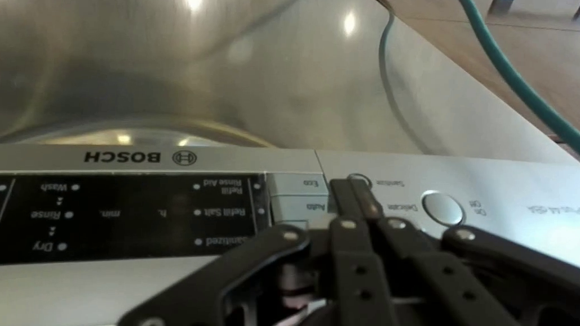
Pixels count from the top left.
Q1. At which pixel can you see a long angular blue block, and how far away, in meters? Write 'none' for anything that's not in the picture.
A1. none

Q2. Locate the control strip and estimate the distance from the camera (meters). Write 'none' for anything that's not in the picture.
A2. (x=234, y=159), 0.21m

